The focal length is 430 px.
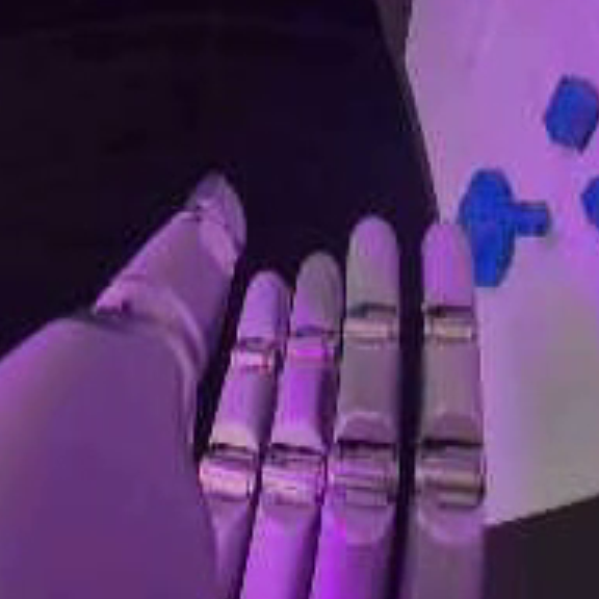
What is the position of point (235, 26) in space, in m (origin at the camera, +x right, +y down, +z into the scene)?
(-0.130, -0.568, 1.032)

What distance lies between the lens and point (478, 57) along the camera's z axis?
0.274 m

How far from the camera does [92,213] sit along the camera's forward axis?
0.874m

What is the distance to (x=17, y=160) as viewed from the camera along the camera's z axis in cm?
97.5

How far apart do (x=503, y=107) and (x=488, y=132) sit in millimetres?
23

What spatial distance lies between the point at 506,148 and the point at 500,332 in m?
0.090

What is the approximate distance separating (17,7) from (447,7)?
5.067 feet

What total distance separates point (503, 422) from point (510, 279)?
0.070 m

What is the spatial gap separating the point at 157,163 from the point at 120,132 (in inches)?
6.02

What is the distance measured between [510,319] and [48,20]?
1.584m

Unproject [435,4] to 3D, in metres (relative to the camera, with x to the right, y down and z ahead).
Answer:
(0.125, -0.196, 0.336)

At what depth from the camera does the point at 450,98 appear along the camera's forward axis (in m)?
0.325

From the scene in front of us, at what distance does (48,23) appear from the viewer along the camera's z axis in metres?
1.222

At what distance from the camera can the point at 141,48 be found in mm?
1059

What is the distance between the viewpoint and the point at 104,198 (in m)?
0.886

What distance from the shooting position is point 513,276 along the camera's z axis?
0.257m

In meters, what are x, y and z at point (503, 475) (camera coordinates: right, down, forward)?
(0.136, 0.082, 0.256)

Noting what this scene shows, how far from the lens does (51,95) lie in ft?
3.446
